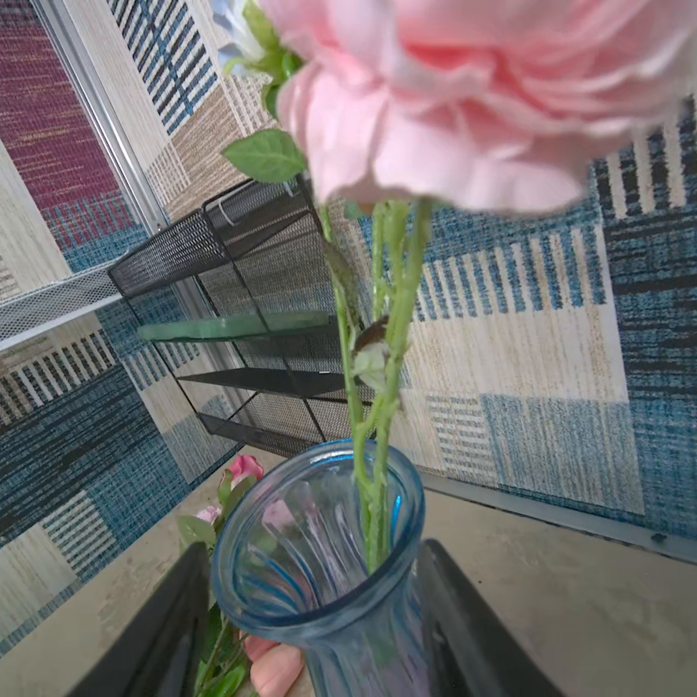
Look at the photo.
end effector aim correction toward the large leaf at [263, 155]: left 3 cm, then up 8 cm
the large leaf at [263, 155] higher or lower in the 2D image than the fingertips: higher
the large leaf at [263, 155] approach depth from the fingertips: 19 cm
